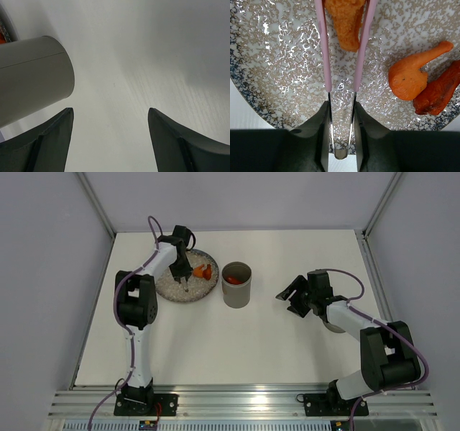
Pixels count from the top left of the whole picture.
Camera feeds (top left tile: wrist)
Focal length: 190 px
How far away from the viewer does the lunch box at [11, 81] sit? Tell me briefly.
Estimated at 21.0 centimetres.
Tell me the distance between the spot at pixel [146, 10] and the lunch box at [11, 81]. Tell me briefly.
Just about 16.6 centimetres.
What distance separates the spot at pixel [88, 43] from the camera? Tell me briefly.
Estimated at 23.0 centimetres.
